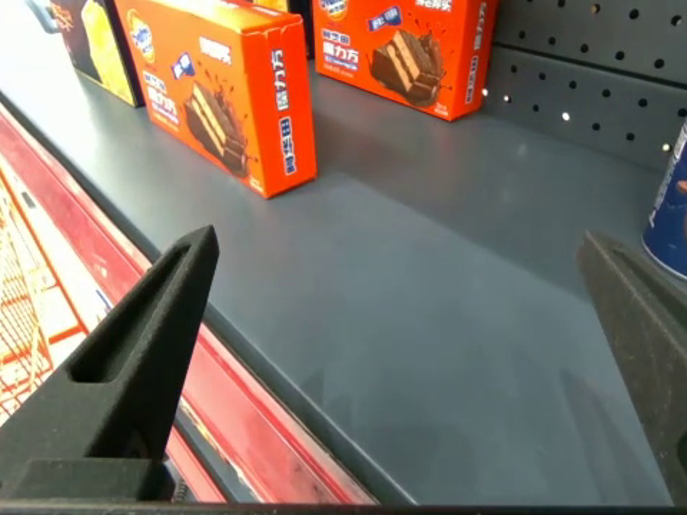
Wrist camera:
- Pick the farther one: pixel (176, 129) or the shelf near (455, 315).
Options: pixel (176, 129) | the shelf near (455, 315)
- pixel (176, 129)
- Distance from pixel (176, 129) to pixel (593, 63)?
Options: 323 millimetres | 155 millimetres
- 323 millimetres
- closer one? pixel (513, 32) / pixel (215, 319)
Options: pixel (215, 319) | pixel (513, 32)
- pixel (215, 319)
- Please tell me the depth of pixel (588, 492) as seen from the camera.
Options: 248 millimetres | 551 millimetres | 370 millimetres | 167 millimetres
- 167 millimetres
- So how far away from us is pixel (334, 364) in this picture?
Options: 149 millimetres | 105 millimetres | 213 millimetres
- 213 millimetres
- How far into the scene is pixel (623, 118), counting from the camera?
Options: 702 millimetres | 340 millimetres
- 340 millimetres
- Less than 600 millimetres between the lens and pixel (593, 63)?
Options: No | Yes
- Yes
